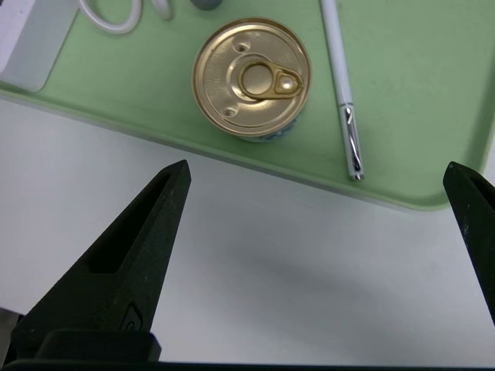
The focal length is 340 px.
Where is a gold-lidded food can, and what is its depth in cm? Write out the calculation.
Pixel: (253, 65)
Opposite edges: (225, 131), (279, 23)
Apparent span = √((279 − 225)² + (131 − 23)²) = 121 px
Real span ≈ 6.6 cm
Depth = focal length × real span ÷ apparent span = 340 × 6.6 ÷ 121 = 18.5 cm
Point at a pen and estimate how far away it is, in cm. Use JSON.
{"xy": [335, 47], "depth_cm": 20.9}
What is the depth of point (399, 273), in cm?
21.1
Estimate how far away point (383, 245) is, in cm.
21.2
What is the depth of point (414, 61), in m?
0.21
